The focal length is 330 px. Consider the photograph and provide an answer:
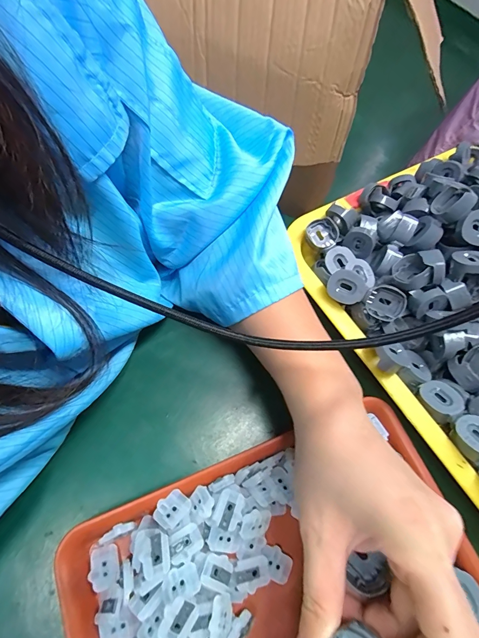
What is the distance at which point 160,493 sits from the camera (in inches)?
8.11

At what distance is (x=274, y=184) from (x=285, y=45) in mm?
277

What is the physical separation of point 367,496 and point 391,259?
187mm

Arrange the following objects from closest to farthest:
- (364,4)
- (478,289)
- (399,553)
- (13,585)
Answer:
(399,553) < (13,585) < (478,289) < (364,4)

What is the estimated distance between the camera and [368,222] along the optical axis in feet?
0.91

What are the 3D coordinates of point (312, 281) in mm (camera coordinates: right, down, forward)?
(60, -31, 269)

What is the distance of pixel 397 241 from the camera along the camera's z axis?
0.875ft

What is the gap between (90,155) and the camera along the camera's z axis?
162mm

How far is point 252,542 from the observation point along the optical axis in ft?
0.69

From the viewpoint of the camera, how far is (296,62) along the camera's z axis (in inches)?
15.73

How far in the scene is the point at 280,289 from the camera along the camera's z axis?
0.742 feet

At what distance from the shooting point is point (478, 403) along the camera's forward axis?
0.23m

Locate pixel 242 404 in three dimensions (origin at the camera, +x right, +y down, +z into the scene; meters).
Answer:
(0.002, 0.066, 0.253)

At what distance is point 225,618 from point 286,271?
8.49 inches

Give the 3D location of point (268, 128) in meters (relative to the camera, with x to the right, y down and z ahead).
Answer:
(0.022, -0.146, 0.249)

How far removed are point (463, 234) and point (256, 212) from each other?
0.16 m

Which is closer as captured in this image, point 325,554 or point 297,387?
point 325,554

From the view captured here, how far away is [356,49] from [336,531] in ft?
1.63

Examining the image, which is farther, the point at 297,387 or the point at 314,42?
the point at 314,42

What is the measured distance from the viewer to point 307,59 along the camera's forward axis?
0.40m

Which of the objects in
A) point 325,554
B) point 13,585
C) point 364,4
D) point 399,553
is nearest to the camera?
point 399,553

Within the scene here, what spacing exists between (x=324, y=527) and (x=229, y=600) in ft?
0.30

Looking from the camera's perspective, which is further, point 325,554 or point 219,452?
point 219,452
